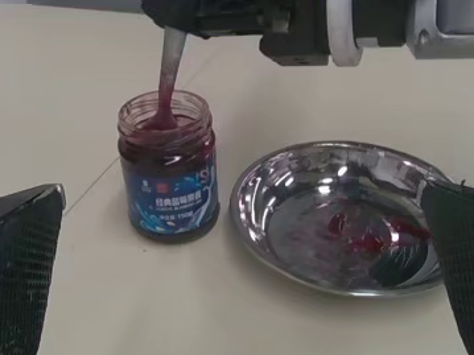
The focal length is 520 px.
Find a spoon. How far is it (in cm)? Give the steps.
Pixel: (170, 70)
Edges: (161, 130), (172, 28)
Apparent span = sqrt((172 - 161)^2 + (130 - 28)^2) = 103 px
Actual span: about 5.8 cm
Distance = focal length * actual span / apparent span = 520 * 5.8 / 103 = 29.3 cm
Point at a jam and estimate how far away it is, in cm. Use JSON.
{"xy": [163, 118], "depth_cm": 29.9}
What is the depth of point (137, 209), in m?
0.326
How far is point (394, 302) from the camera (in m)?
0.274
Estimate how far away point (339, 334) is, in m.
0.260
